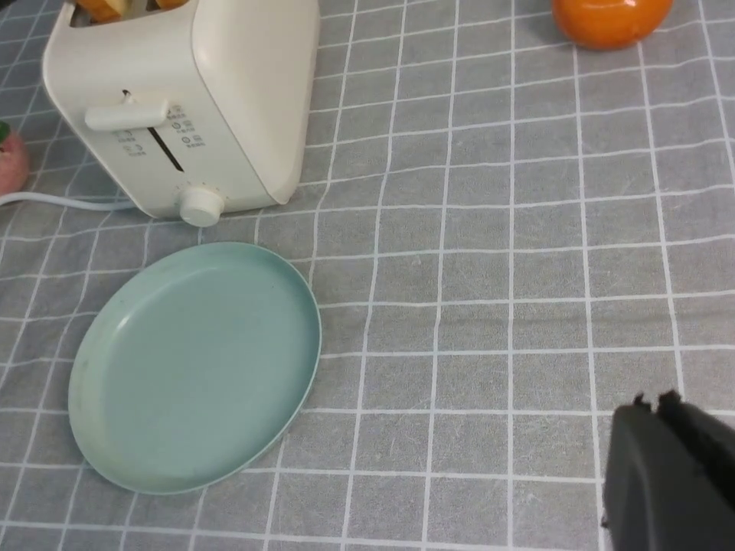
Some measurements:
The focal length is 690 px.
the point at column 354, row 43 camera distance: 66.2 centimeters.
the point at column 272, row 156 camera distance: 50.5 centimeters.
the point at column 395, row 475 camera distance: 42.9 centimeters.
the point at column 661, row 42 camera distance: 55.2 centimeters.
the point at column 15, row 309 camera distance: 58.5 centimeters.
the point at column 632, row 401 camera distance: 41.2 centimeters.
